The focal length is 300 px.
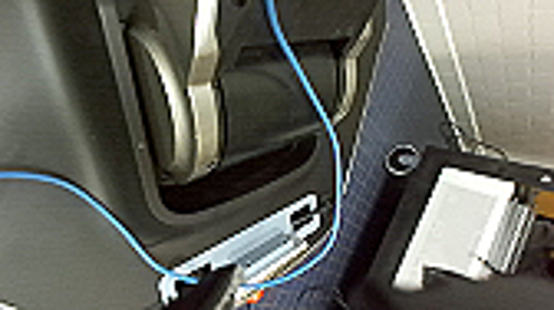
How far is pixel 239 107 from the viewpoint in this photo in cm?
19.6

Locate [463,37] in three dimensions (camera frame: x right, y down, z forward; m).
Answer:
(0.731, -0.481, 1.131)

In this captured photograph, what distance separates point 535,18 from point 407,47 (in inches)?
15.30

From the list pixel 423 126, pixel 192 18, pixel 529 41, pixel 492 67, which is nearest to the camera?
pixel 192 18

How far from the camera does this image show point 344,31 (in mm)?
219

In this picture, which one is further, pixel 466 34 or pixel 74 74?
pixel 466 34

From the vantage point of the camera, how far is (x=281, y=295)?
0.990m

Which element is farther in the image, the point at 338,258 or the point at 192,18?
the point at 338,258

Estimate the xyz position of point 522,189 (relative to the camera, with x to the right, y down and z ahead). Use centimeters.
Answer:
(80.3, 8.6, 94.6)

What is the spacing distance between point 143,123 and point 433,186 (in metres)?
1.094

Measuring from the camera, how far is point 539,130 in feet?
4.836

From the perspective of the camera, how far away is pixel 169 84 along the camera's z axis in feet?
0.578

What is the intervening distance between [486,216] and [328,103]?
3.182 ft

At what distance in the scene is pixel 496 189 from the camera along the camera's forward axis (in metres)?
0.962

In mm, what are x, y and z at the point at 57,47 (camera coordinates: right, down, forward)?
(-146, -78, 199)

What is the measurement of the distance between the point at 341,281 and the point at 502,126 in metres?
1.233

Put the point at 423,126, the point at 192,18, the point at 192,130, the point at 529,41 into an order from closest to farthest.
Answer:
the point at 192,18 → the point at 192,130 → the point at 529,41 → the point at 423,126

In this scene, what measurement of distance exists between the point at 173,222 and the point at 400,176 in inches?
53.16

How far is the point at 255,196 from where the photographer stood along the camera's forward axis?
0.303 metres

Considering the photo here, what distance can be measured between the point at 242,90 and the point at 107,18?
9.4cm

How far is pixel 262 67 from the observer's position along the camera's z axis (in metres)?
0.204

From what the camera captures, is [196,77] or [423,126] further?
[423,126]

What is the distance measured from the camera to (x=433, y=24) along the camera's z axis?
3.704 feet
